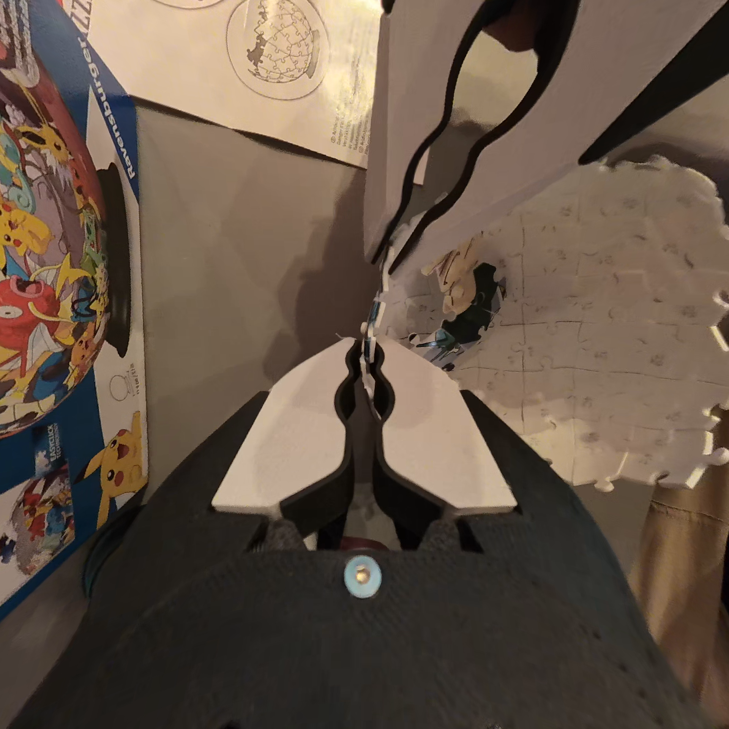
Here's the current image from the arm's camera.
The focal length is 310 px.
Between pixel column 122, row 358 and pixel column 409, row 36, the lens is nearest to pixel column 409, row 36.
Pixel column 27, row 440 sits 4 in from the camera.
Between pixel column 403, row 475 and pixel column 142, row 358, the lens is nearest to pixel column 403, row 475.
